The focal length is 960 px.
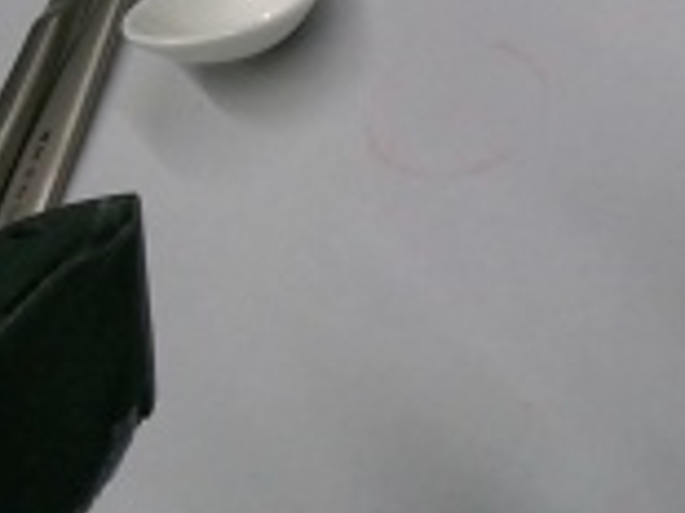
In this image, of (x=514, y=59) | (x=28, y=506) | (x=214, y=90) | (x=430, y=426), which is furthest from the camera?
(x=214, y=90)

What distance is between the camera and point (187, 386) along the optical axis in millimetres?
180

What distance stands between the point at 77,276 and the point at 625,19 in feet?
0.521

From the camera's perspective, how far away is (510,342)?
6.46 inches

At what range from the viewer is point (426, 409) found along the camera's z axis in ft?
0.532

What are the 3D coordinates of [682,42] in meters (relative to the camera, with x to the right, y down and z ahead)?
(0.072, -0.045, 0.192)

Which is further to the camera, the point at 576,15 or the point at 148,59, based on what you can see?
the point at 148,59

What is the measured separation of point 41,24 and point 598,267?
16.2 centimetres

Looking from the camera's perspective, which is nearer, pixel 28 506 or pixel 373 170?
pixel 28 506

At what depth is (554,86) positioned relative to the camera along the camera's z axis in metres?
0.195

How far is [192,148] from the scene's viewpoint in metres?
0.217

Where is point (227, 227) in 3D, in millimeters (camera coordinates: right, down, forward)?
(-22, -6, 200)

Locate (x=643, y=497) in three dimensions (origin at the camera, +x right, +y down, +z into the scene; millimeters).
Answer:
(45, 36, 142)

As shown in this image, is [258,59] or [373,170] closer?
[373,170]

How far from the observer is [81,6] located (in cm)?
25.8

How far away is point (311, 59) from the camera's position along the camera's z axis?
0.223 metres

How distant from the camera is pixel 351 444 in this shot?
0.534ft

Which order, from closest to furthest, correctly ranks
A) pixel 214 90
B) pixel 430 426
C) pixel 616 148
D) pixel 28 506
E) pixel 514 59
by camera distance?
pixel 28 506 < pixel 430 426 < pixel 616 148 < pixel 514 59 < pixel 214 90

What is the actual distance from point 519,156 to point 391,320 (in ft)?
0.139

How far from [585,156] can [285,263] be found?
0.202 ft

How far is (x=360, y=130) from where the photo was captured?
20.5 cm

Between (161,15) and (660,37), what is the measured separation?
0.113m

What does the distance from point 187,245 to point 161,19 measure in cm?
5.8
